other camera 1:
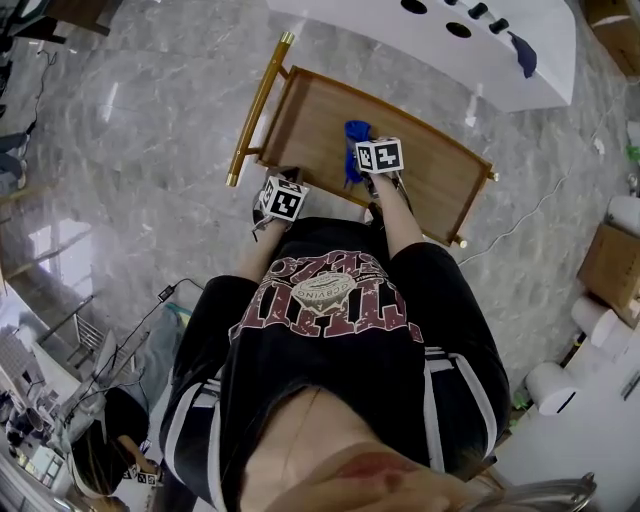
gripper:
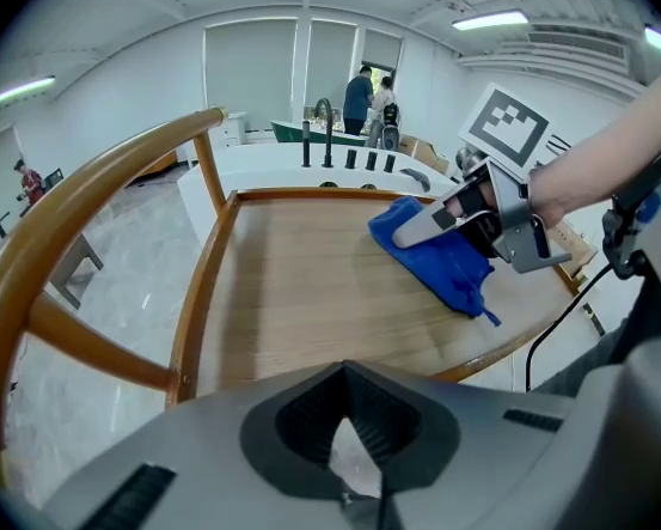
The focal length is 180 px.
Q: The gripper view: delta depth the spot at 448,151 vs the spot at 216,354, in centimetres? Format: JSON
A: {"result_cm": 308.8}
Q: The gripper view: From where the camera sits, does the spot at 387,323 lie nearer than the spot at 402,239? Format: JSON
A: {"result": true}
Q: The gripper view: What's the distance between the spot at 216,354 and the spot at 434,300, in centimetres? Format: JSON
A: {"result_cm": 21.4}
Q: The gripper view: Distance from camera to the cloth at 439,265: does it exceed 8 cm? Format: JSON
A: {"result": true}
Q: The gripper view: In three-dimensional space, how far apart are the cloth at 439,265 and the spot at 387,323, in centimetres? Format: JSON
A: {"result_cm": 8.4}
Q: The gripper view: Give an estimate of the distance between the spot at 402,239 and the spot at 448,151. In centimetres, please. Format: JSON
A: {"result_cm": 468.0}
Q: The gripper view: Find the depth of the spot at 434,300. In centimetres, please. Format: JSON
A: {"result_cm": 17.6}
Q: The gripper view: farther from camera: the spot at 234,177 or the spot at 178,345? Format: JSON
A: {"result": "spot at 234,177"}
